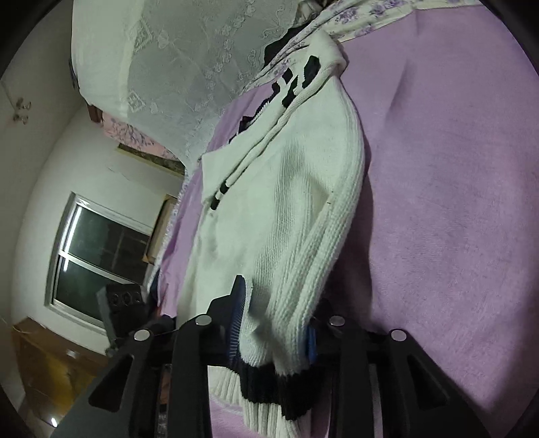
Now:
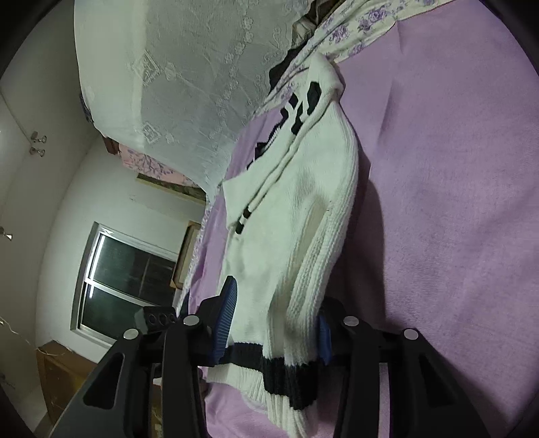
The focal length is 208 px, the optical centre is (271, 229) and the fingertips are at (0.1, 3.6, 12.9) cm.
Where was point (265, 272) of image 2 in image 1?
[240, 254]
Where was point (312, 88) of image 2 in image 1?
[310, 61]
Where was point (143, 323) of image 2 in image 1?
[105, 303]
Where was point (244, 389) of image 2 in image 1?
[210, 386]
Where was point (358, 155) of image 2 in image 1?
[361, 132]
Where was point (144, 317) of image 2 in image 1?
[106, 296]
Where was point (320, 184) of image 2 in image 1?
[311, 160]
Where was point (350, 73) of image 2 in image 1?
[355, 52]
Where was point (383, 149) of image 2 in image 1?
[392, 128]
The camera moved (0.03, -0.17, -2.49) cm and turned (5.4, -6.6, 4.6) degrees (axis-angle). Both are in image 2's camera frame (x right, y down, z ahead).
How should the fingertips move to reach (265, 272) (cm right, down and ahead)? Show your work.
Same point in image 1: (240, 254)
Lens distortion: small
With the camera's turn undone = (240, 254) rotated by (-5.4, 6.6, -4.6) degrees = (267, 275)
Shift in y = 275 - 272 = 3 px, too small to triangulate
Depth ~ 20.2 cm
Right of the camera = (x - centre x) * depth / focal length = (265 - 271) * 20.2 / 208 = -0.6 cm
Down from the camera = (y - centre y) * depth / focal length = (272 - 229) * 20.2 / 208 = 4.2 cm
Offset = (right, down, depth) - fingertips = (-0.6, 4.2, 20.2) - (0.1, 3.6, 12.9) = (-0.7, 0.6, 7.3) cm
If I closed now, would that point be between the fingertips? no
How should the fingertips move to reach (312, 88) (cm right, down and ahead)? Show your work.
Same point in image 1: (310, 61)
Lens distortion: too large to triangulate
Depth ~ 23.6 cm
Right of the camera ~ 5.7 cm
Down from the camera ~ -19.7 cm
Offset = (right, down, depth) - fingertips = (5.7, -19.7, 23.6) - (0.1, 3.6, 12.9) = (5.6, -23.3, 10.7) cm
If I closed now, would that point be between the fingertips? no
